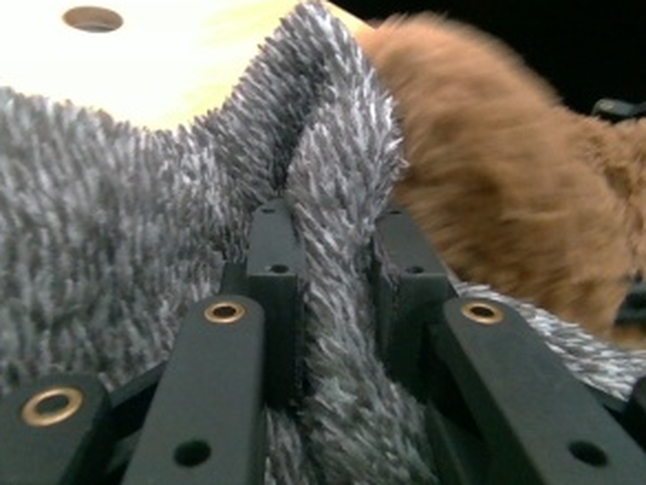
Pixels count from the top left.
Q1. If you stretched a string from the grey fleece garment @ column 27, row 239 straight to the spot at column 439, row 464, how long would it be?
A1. roughly 82 mm

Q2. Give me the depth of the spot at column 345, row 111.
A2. roughly 103 mm

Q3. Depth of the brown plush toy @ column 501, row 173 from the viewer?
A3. roughly 132 mm

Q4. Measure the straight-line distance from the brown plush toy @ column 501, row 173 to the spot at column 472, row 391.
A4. roughly 83 mm

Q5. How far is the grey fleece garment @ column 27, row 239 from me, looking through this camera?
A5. roughly 86 mm

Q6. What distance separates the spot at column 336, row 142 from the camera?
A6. roughly 100 mm

